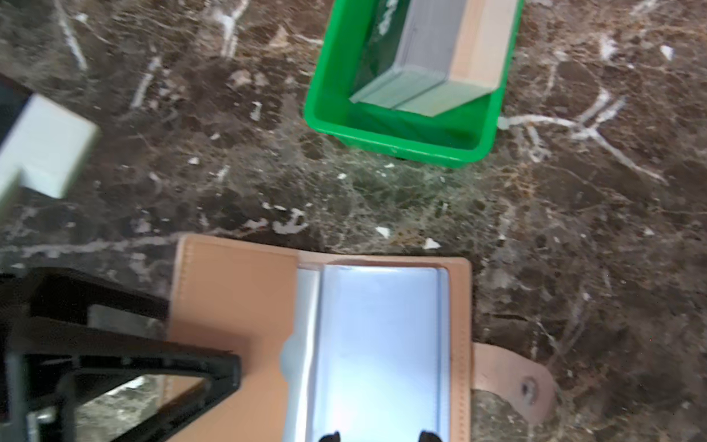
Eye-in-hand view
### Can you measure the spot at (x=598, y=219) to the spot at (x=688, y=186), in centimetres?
Looks like 4.8 centimetres.

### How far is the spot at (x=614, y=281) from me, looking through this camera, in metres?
Around 0.190 metres.

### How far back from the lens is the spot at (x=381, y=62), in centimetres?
It's about 20.1 centimetres away.

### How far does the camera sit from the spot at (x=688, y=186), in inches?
The camera is 7.5 inches from the spot at (x=688, y=186).

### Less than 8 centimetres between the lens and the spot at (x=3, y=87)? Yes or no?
no

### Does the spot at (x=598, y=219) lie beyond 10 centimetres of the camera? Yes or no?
yes

